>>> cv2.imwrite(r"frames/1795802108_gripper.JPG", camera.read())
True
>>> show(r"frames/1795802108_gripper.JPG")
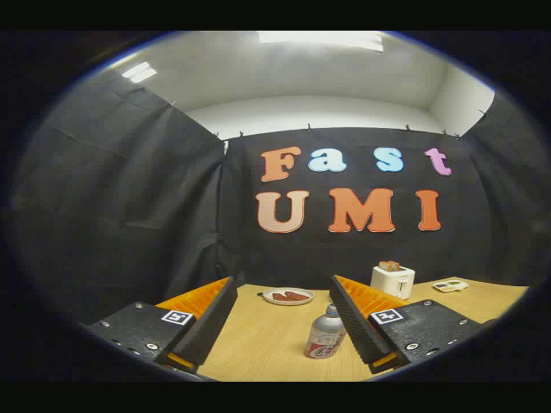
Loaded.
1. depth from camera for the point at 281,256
approx. 103.3 cm
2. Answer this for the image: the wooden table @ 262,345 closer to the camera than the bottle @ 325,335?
no
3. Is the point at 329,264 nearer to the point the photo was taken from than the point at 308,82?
yes
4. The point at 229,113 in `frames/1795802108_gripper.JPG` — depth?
approx. 185.6 cm
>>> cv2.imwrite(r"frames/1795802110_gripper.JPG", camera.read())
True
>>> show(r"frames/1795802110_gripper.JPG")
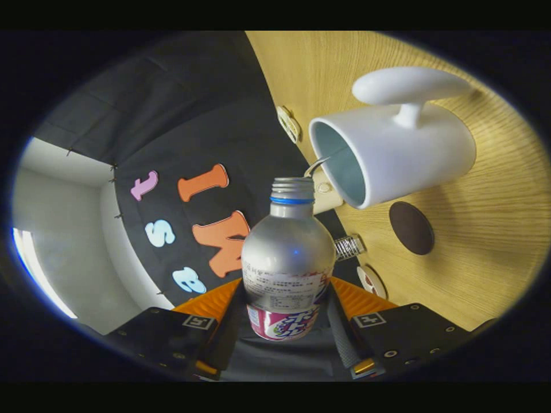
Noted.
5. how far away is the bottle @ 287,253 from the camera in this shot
approx. 9.8 cm
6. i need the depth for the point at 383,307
approx. 7.9 cm
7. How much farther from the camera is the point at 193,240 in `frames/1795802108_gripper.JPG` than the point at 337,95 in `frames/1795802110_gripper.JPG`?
78.9 cm
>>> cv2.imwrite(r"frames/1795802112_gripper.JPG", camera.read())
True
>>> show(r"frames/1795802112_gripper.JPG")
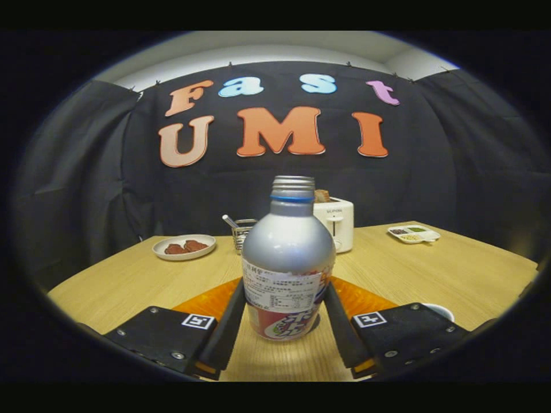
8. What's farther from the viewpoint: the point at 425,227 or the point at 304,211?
the point at 425,227
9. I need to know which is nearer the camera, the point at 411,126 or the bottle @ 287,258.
the bottle @ 287,258
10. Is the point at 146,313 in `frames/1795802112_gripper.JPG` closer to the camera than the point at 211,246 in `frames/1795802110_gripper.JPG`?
yes
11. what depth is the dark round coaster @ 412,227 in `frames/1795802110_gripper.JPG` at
approx. 19.6 cm
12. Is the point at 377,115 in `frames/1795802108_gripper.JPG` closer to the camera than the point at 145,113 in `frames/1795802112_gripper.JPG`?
no
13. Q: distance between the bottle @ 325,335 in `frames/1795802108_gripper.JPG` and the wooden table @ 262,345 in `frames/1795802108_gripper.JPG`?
approx. 19.2 cm
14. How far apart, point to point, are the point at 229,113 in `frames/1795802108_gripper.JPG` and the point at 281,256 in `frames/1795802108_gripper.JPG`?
approx. 184.7 cm
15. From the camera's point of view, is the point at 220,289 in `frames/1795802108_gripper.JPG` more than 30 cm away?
no
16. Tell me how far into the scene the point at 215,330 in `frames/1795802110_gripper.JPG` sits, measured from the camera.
approx. 6.9 cm
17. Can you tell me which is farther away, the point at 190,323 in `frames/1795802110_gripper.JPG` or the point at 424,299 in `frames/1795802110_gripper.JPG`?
the point at 424,299 in `frames/1795802110_gripper.JPG`
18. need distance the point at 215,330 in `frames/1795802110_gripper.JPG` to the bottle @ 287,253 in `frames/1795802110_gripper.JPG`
approx. 6.2 cm
